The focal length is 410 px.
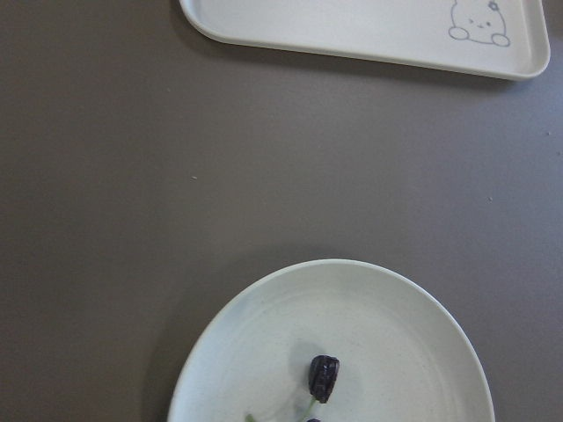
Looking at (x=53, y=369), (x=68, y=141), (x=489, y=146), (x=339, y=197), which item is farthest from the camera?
(x=489, y=146)

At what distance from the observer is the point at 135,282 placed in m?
0.250

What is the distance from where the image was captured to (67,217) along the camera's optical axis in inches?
9.80

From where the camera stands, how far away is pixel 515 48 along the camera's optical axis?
1.156ft

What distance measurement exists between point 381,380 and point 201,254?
14.2 cm

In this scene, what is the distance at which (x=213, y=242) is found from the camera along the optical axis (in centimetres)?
26.6

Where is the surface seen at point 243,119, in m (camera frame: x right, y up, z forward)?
(-0.027, 0.066, 0.286)

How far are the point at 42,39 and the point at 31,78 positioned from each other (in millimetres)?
29

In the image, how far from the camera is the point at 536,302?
1.017 feet

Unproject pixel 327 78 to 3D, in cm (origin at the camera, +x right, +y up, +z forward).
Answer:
(3.4, 10.1, 30.8)

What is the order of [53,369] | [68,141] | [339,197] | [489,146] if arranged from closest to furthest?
[53,369] < [68,141] < [339,197] < [489,146]

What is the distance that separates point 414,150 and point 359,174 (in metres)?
0.051

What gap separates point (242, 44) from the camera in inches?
11.45

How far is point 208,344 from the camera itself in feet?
0.748

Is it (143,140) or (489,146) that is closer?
(143,140)

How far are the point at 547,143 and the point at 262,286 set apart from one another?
0.275m

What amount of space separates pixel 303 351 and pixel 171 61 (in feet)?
0.701

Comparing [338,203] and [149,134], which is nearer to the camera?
[149,134]

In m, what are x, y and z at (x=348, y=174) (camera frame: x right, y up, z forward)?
(0.048, 0.028, 0.297)

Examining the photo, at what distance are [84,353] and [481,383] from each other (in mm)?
245

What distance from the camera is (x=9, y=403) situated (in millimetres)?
224

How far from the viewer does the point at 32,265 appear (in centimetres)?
24.0

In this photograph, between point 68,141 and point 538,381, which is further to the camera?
point 538,381
